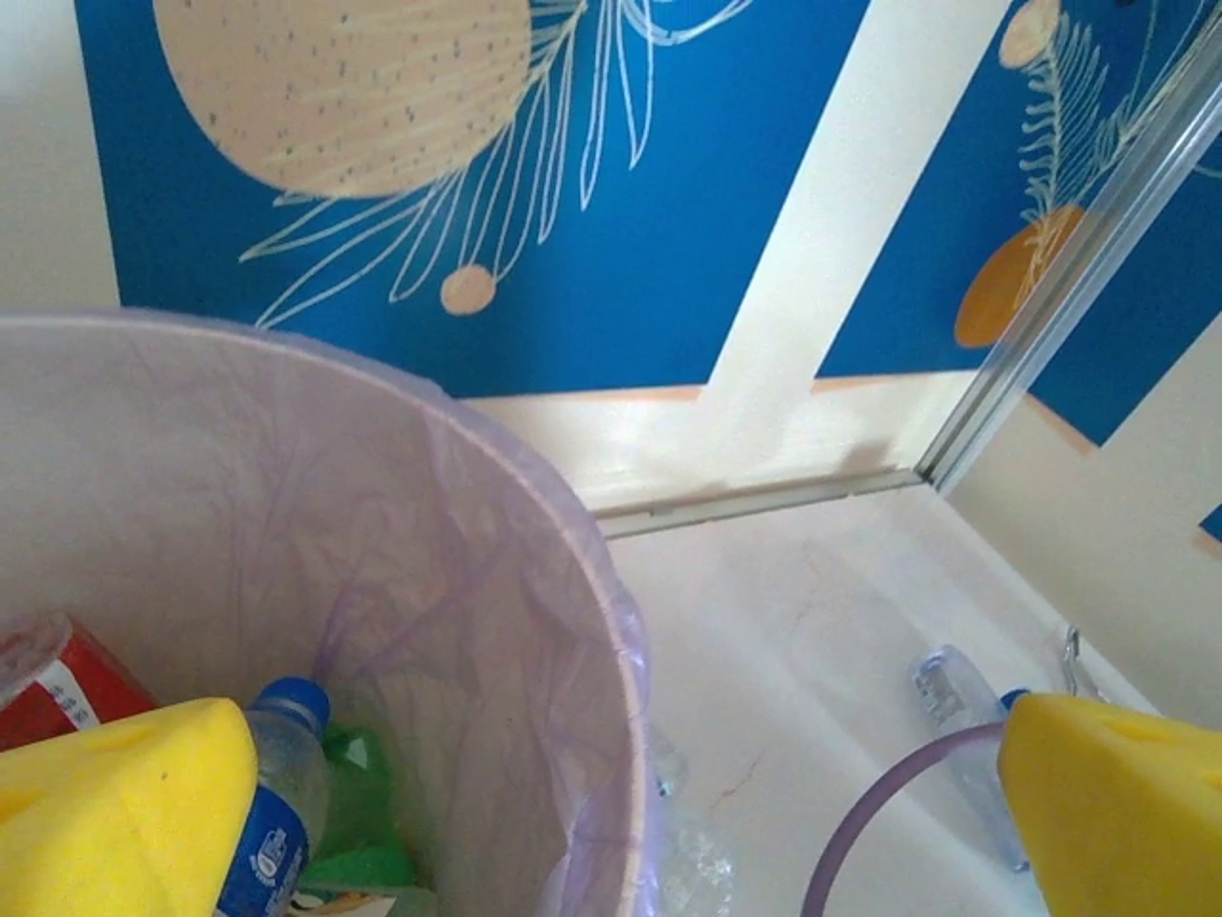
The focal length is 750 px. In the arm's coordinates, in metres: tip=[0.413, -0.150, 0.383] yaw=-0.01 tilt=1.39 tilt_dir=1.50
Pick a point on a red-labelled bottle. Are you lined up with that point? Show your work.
Red-labelled bottle: at (58, 677)
Spot straight below the gripper: below the image
Offset right in the image ≈ -0.146 m
Offset up in the image ≈ 0.098 m
Image right, in the arm's axes = (cos(yaw), sin(yaw)) = (cos(-0.01), sin(-0.01)) = (1.000, -0.010)
Image up, in the arm's axes = (-sin(yaw), cos(yaw)) = (0.010, 1.000)
Move = offset right × image right + offset up × image up = -0.146 × (1.000, -0.010) + 0.098 × (0.010, 1.000) = (-0.145, 0.099) m
New position = tip + move = (0.413, -0.150) + (-0.145, 0.099) = (0.268, -0.051) m
Distance to move = √((-0.145)² + 0.099²) = 0.176 m
Lined up (within 0.02 m)? 0.176 ≥ 0.02, so no
